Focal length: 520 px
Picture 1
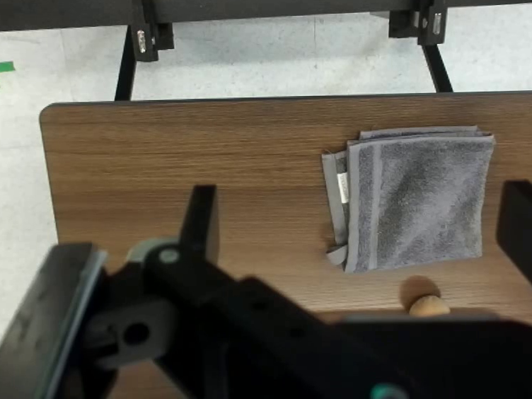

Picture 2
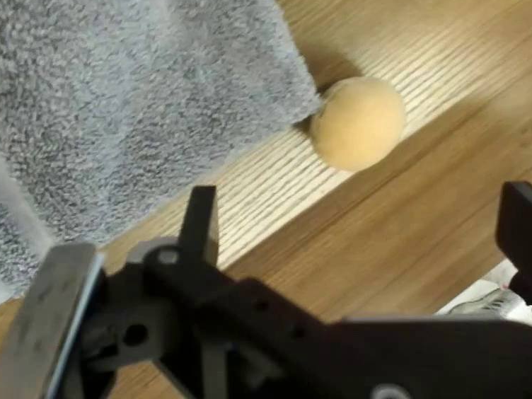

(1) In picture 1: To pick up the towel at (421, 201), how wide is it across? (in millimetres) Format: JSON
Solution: {"estimate_mm": 175}
